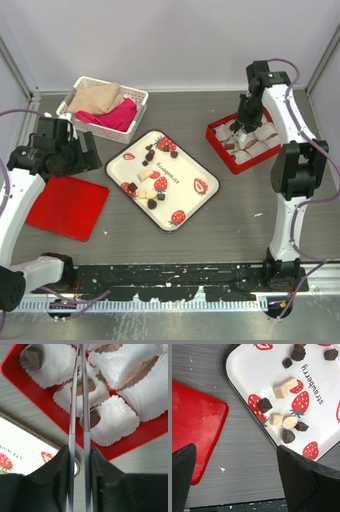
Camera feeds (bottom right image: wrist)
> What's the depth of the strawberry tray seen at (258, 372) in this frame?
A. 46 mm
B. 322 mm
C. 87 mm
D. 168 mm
B. 322 mm
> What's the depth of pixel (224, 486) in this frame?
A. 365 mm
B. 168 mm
A. 365 mm
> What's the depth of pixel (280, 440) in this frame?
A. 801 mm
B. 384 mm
B. 384 mm
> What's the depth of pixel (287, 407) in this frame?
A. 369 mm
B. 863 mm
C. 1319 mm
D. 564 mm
A. 369 mm
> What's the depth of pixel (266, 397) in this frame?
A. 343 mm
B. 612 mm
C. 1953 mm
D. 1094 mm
A. 343 mm
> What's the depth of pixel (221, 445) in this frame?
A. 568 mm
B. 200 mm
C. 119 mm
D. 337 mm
D. 337 mm
